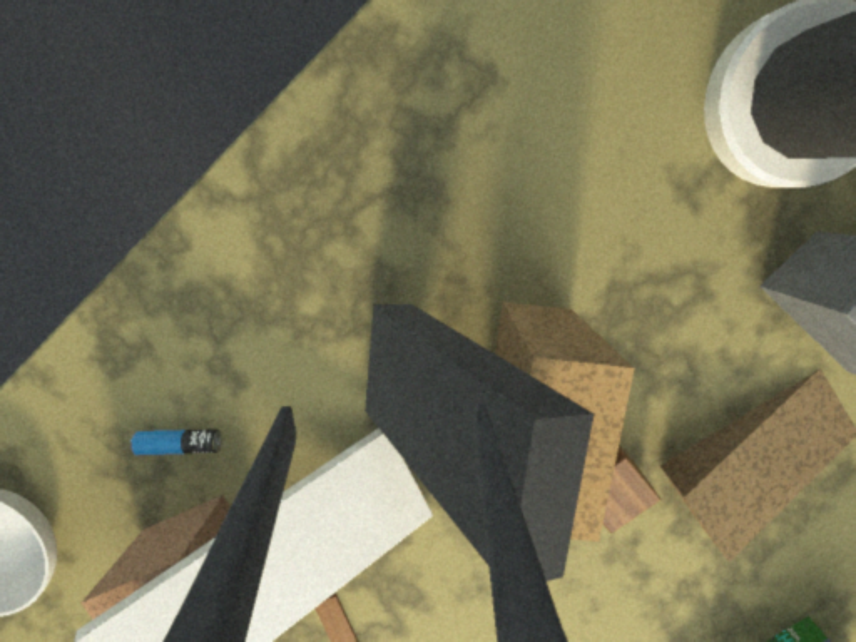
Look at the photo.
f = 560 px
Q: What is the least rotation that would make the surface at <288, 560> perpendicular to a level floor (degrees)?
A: 60°
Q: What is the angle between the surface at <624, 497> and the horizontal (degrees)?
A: 0°
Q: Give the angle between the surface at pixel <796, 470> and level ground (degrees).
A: 18°
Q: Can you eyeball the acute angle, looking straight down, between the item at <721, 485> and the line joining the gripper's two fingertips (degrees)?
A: 36°
